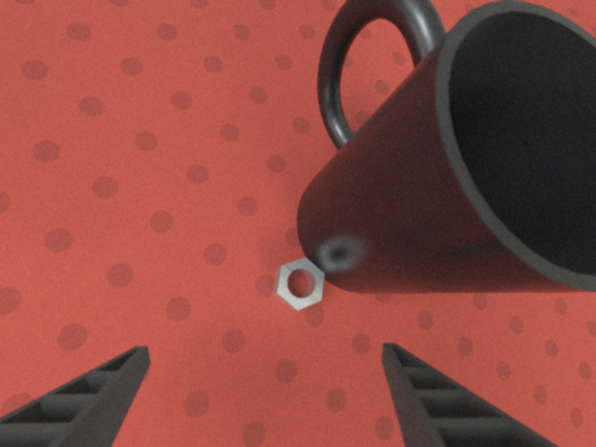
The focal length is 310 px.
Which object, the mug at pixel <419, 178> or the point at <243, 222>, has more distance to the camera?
the point at <243, 222>
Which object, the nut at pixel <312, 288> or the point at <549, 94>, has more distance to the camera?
the nut at pixel <312, 288>
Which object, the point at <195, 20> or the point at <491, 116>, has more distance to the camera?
the point at <195, 20>
